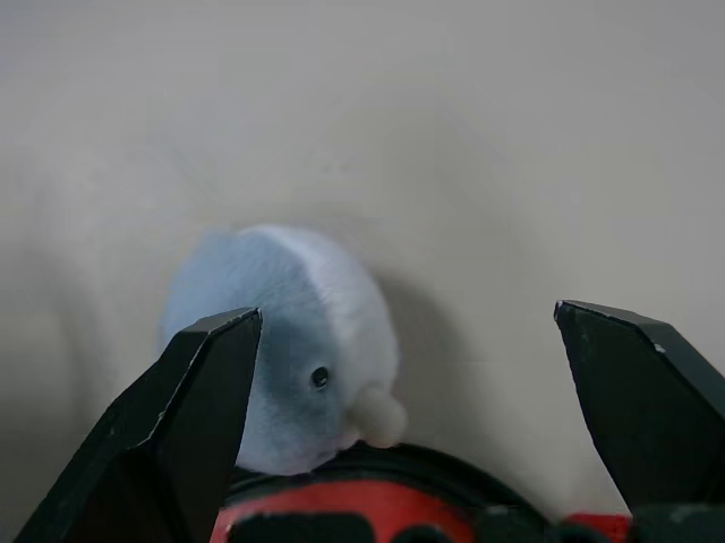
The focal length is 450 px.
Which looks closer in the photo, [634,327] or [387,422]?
[634,327]

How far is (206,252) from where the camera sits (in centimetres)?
14.3

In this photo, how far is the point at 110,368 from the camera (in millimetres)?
185

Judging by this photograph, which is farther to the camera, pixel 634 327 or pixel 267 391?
pixel 267 391

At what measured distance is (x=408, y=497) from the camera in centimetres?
15.0

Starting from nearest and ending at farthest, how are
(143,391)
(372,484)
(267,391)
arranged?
(143,391) < (267,391) < (372,484)

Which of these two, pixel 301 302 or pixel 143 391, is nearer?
pixel 143 391

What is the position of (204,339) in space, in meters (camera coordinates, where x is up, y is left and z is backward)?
(-0.012, 0.026, -0.076)

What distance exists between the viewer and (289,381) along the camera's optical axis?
0.108 m

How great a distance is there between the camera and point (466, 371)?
16.5cm

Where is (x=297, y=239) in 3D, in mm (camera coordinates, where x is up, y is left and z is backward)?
(8, 16, -120)

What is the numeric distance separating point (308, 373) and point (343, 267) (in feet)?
0.110

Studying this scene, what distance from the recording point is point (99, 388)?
7.15 inches

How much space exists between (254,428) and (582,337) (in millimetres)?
77

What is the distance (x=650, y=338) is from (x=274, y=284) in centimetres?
8.0

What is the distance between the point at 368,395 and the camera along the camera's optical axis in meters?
0.132

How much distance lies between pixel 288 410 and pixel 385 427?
0.043m

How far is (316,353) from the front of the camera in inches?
4.29

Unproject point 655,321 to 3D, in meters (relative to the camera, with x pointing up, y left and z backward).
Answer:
(-0.009, -0.054, -0.080)

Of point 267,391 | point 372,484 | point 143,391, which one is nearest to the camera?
point 143,391

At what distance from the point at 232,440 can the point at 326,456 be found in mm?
48

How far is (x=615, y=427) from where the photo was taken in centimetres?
8.2

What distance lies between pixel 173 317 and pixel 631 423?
12.4cm
